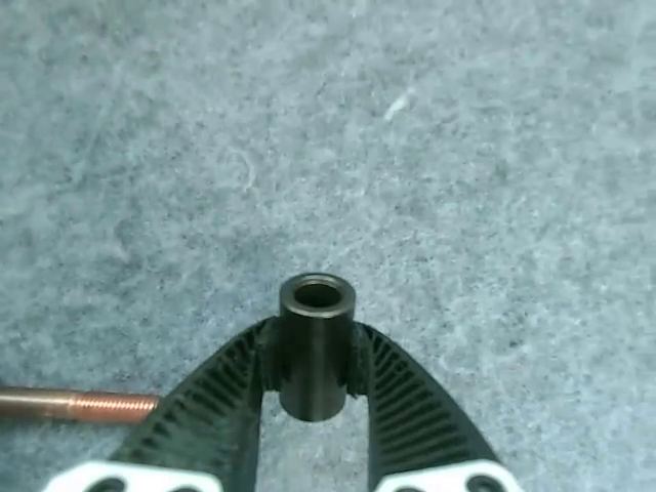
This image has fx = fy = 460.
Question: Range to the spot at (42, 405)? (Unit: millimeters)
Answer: It's 156mm away.

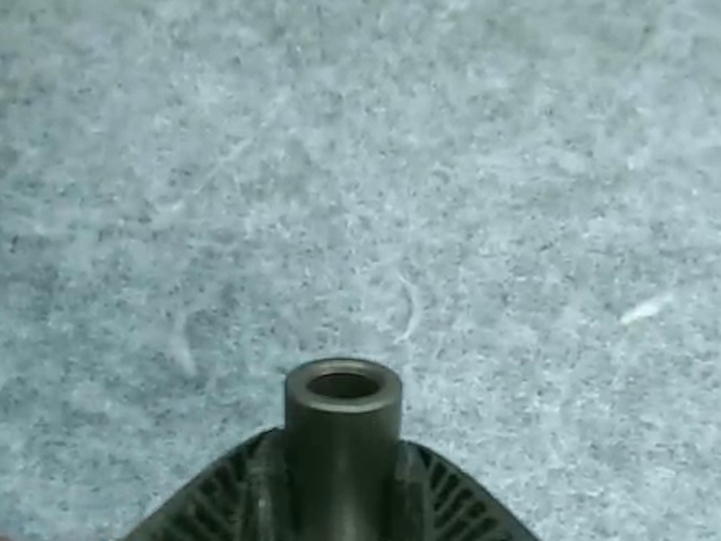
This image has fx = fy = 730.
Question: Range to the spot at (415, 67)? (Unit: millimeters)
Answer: It's 181mm away.

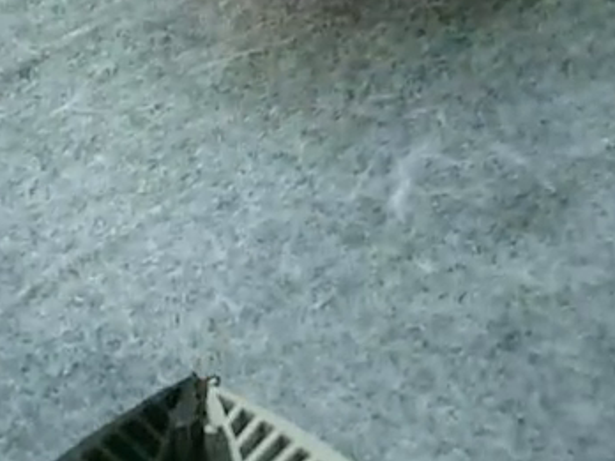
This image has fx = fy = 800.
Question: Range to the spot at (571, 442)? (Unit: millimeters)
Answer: It's 137mm away.

